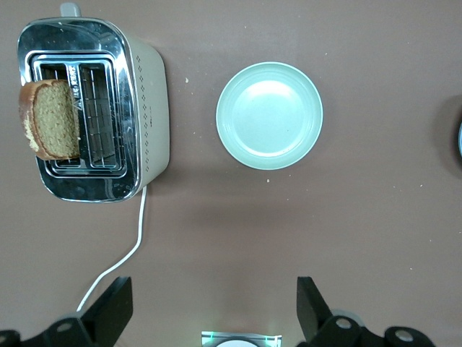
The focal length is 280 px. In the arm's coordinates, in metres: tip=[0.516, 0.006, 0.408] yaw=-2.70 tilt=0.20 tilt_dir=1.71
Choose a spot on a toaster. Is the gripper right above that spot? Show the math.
Toaster: pixel (114, 72)
Spot straight below the gripper: (240, 151)
Offset right in the picture ≈ -0.154 m
Offset up in the picture ≈ 0.137 m
Picture right, in the arm's axes = (cos(yaw), sin(yaw)) = (cos(-2.70), sin(-2.70)) = (-0.904, -0.427)
Picture up, in the arm's axes = (-sin(yaw), cos(yaw)) = (0.427, -0.904)
Move = offset right * picture right + offset up * picture up = -0.154 * (-0.904, -0.427) + 0.137 * (0.427, -0.904) = (0.198, -0.058) m
Goal = tip + move = (0.516, 0.006) + (0.198, -0.058) = (0.714, -0.052) m
Distance to move = sqrt(0.198^2 + (-0.058)^2) = 0.206 m
Lined up (within 0.02 m)? 0.206 >= 0.02, so no
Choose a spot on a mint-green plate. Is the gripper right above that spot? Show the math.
Mint-green plate: pixel (270, 105)
Spot straight below the gripper: (240, 151)
Offset right in the picture ≈ 0.058 m
Offset up in the picture ≈ 0.086 m
Picture right, in the arm's axes = (cos(yaw), sin(yaw)) = (cos(-2.70), sin(-2.70)) = (-0.904, -0.427)
Picture up, in the arm's axes = (-sin(yaw), cos(yaw)) = (0.427, -0.904)
Move = offset right * picture right + offset up * picture up = 0.058 * (-0.904, -0.427) + 0.086 * (0.427, -0.904) = (-0.016, -0.103) m
Goal = tip + move = (0.516, 0.006) + (-0.016, -0.103) = (0.500, -0.097) m
Distance to move = sqrt((-0.016)^2 + (-0.103)^2) = 0.104 m
Lined up (within 0.02 m)? 0.104 >= 0.02, so no
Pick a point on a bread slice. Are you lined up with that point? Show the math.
Bread slice: pixel (48, 116)
Spot straight below the gripper: (240, 151)
Offset right in the picture ≈ -0.237 m
Offset up in the picture ≈ 0.086 m
Picture right, in the arm's axes = (cos(yaw), sin(yaw)) = (cos(-2.70), sin(-2.70)) = (-0.904, -0.427)
Picture up, in the arm's axes = (-sin(yaw), cos(yaw)) = (0.427, -0.904)
Move = offset right * picture right + offset up * picture up = -0.237 * (-0.904, -0.427) + 0.086 * (0.427, -0.904) = (0.251, 0.023) m
Goal = tip + move = (0.516, 0.006) + (0.251, 0.023) = (0.767, 0.029) m
Distance to move = sqrt(0.251^2 + 0.023^2) = 0.252 m
Lined up (within 0.02 m)? 0.252 >= 0.02, so no
